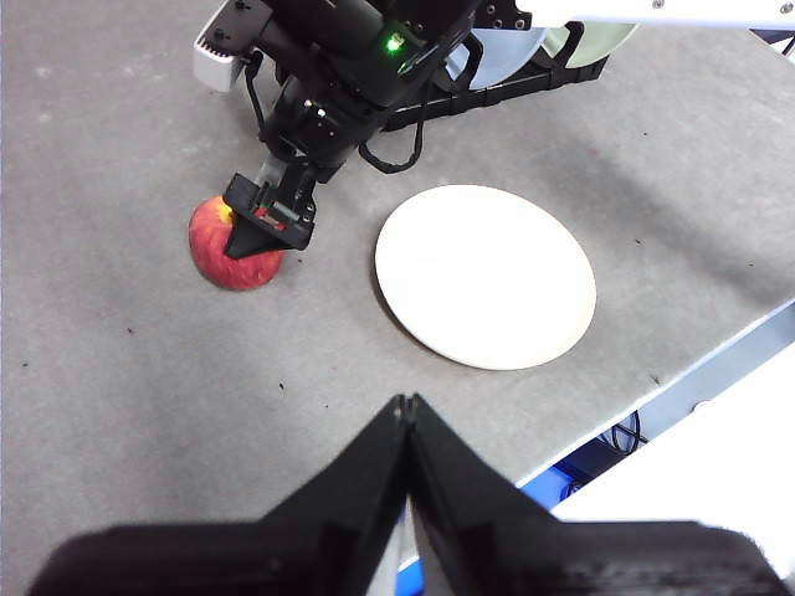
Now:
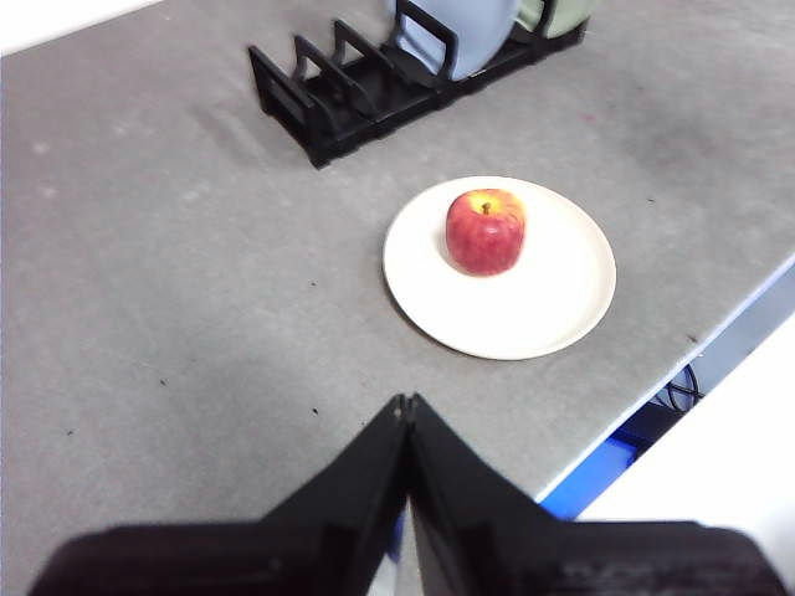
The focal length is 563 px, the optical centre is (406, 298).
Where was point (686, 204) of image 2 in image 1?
[670, 251]
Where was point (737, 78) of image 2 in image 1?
[736, 142]
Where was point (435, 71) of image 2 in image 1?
[454, 76]
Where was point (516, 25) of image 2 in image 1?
[540, 49]
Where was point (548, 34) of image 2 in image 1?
[568, 63]
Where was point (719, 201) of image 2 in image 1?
[701, 255]
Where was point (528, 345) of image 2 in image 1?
[501, 358]
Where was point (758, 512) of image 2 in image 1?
hidden
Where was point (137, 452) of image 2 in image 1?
[92, 396]
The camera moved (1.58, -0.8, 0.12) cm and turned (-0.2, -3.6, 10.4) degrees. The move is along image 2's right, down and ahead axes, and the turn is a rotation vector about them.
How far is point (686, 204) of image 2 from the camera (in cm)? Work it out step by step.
Same point in image 1: (670, 251)
Lens distortion: small
Corrected for the turn = (670, 251) rotated by (0.2, 3.6, -10.4) degrees = (701, 196)
Disparity in x = 701 − 686 = 15 px
Pixels from centre = 701 − 406 = 295 px
Depth = (focal length × move right − pixels from centre × move ahead) ÷ disparity = (563 × 1.58 − 295 × 0.12) ÷ 15 = (889.54 − 35.4) ÷ 15 = 854.14 ÷ 15 = 56.9 cm
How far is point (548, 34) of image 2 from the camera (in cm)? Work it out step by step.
Same point in image 1: (568, 63)
Lens distortion: small
Corrected for the turn = (568, 63) rotated by (0.2, 3.6, -10.4) degrees = (561, 27)
Disparity in x = 561 − 548 = 13 px
Pixels from centre = 561 − 406 = 155 px
Depth = (focal length × move right − pixels from centre × move ahead) ÷ disparity = (563 × 1.58 − 155 × 0.12) ÷ 13 = (889.54 − 18.6) ÷ 13 = 870.94 ÷ 13 = 67.0 cm
